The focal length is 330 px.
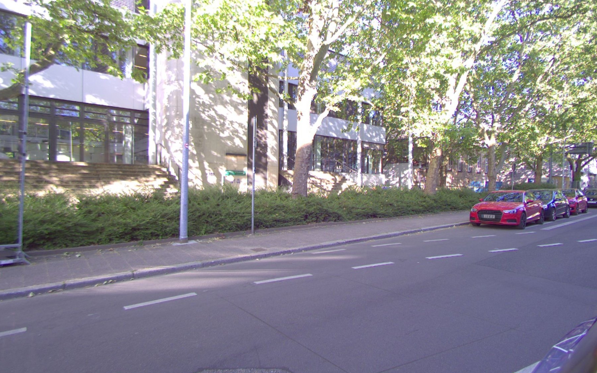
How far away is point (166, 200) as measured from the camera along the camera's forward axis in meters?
9.20

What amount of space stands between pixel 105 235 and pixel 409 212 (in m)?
11.9

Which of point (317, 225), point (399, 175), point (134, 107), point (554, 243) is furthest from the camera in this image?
point (399, 175)

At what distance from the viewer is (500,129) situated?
23.2 metres

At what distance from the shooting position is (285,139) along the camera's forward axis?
844 inches

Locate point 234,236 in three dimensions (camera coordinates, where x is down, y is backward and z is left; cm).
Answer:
(129, -893, 171)

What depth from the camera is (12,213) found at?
21.4 ft

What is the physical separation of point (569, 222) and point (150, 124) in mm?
19345

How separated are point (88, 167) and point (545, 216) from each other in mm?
19495

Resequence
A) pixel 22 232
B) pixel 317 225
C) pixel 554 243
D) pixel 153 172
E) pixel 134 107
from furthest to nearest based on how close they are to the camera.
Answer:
pixel 134 107 > pixel 153 172 > pixel 317 225 > pixel 554 243 > pixel 22 232

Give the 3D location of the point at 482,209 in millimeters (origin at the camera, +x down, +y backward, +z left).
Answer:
(836, -12607, -7011)

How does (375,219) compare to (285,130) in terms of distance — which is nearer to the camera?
(375,219)

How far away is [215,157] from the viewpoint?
56.9 feet

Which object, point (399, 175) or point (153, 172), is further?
point (399, 175)

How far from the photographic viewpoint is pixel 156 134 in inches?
690

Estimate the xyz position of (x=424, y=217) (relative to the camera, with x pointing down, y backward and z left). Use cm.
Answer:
(129, -1439, -548)

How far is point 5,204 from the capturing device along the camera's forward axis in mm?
6848

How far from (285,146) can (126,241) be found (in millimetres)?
14807

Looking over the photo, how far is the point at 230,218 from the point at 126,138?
14.1 meters

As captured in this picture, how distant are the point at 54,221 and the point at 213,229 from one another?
3451mm

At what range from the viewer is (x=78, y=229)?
7.02 m

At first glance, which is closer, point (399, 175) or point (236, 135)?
point (236, 135)

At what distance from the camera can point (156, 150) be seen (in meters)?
17.1
